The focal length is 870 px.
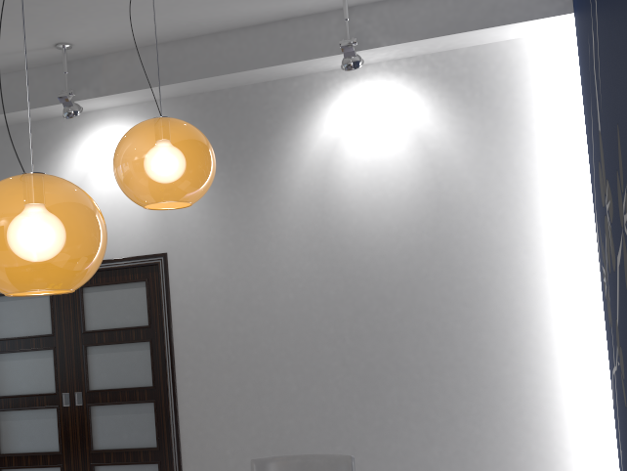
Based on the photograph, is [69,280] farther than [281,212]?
No

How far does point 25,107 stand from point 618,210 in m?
4.61

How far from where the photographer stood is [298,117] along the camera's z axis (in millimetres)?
6167

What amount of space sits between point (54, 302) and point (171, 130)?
4074 mm

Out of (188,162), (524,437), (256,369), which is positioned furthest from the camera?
(256,369)

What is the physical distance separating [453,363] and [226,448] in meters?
1.73

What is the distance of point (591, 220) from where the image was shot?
5567mm

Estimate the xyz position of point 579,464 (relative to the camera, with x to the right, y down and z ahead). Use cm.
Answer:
(168, 145, 544)

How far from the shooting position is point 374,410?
5.83 meters

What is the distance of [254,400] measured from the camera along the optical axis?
6066mm

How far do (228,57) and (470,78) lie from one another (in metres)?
1.65

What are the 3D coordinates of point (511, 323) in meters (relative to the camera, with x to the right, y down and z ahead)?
(1.28, 0.58, 5.64)

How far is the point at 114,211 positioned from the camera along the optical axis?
6.50 m

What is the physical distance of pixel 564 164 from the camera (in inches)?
222

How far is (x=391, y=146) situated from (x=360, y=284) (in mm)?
967

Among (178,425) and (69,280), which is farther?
(178,425)

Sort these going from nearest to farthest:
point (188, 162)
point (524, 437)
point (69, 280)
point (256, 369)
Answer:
point (69, 280)
point (188, 162)
point (524, 437)
point (256, 369)

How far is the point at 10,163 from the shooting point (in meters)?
6.79

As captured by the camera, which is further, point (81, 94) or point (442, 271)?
point (81, 94)

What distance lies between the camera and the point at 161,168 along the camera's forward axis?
2878mm

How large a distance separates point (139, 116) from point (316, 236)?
1.67 metres

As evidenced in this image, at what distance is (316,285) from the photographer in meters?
6.02

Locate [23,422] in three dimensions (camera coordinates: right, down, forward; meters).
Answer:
(-2.25, 1.45, 6.60)
